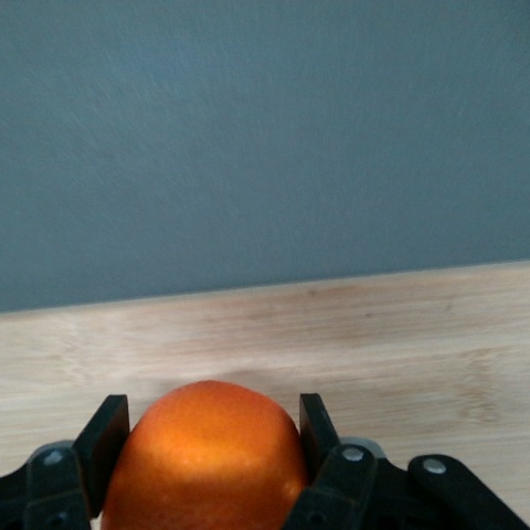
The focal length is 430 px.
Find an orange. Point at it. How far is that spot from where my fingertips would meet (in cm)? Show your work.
Where the fingertips would meet: pixel (214, 431), depth ≈ 16.4 cm
Orange: pixel (212, 458), depth ≈ 12.2 cm
Forward = object depth − fingertip depth = 12.2 − 16.4 = -4.2 cm
Right of the fingertips ≈ 0.2 cm
Down from the fingertips ≈ -0.8 cm
Total distance = √(forward² + right² + down²) = √((-4.2)² + 0.2² + (-0.8)²) = 4.3 cm
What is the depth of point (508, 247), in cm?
19.8
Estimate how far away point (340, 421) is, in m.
0.20
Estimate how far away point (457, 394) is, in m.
0.19
